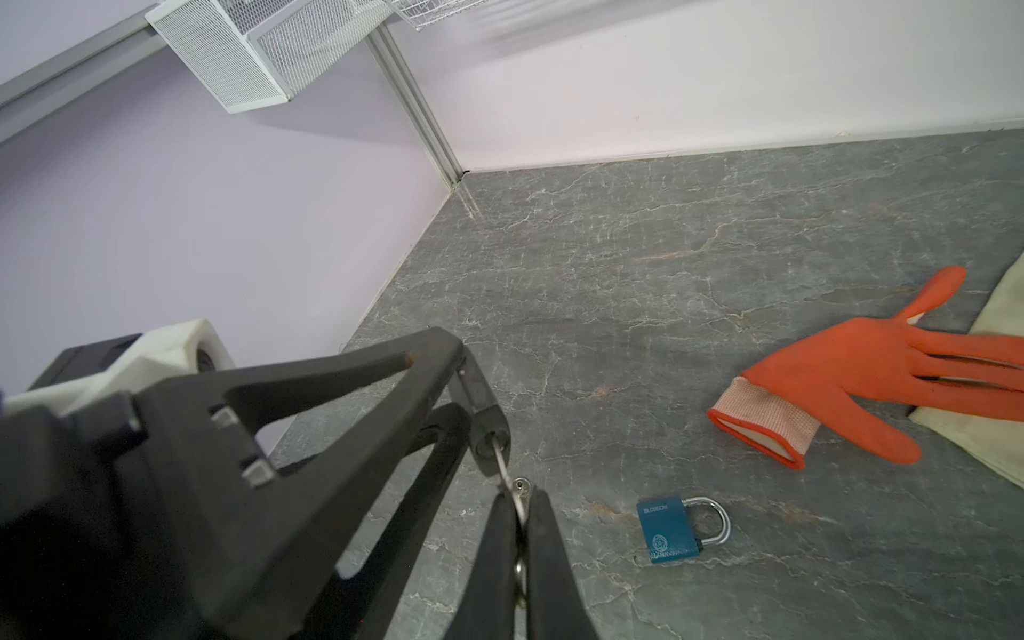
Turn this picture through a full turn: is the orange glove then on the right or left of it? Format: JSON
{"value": "right"}

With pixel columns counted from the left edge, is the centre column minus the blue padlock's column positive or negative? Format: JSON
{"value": "negative"}

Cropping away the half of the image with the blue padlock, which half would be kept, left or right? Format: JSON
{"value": "left"}

